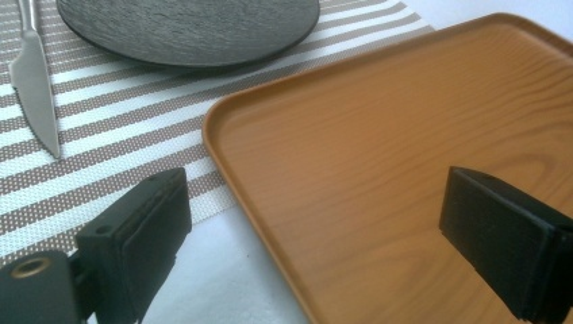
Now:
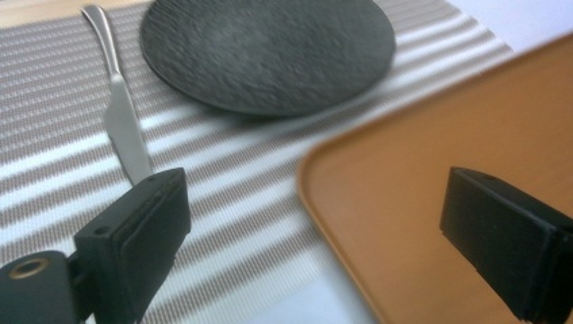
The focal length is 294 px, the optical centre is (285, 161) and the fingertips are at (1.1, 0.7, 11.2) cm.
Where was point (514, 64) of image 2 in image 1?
[432, 39]
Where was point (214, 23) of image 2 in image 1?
out of view
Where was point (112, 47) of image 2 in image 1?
[30, 5]
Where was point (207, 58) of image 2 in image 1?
[130, 20]
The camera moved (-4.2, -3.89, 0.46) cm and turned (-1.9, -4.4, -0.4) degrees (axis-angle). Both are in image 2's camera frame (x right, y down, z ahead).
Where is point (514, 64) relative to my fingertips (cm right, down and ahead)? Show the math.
Same point in image 1: (432, 39)
Lens distortion: small
With the camera's turn undone = (432, 39) rotated by (1.9, 4.4, 0.4) degrees = (465, 23)
Parallax in x = 465 − 514 = -49 px
Pixels from centre = 465 − 285 = 180 px
Depth = (focal length × move right − pixels from centre × move ahead) ÷ parallax = (294 × (-4.2) − 180 × 0.46) ÷ (-49) = (-1234.8 − 82.8) ÷ (-49) = -1317.6 ÷ (-49) = 26.9 cm
Right of the camera ≈ 21.3 cm
Down from the camera ≈ -9.1 cm
Offset = (right, down, depth) − fingertips = (21.3, -9.1, 26.9) − (1.1, 0.7, 11.2) = (20.2, -9.8, 15.7) cm
Between the fingers? no
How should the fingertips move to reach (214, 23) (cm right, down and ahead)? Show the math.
Same point in image 1: out of view, so can't triangulate
Depth by eye ≈ 25.9 cm
Right of the camera = (x − centre x) × depth ÷ focal length = (214 − 285) × 25.9 ÷ 294 = -6.3 cm
Down from the camera = (y − centre y) × depth ÷ focal length = (23 − 161) × 25.9 ÷ 294 = -12.2 cm
Offset = (right, down, depth) − fingertips = (-6.3, -12.2, 25.9) − (1.1, 0.7, 11.2) = (-7.4, -12.9, 14.7) cm
Between the fingers? no
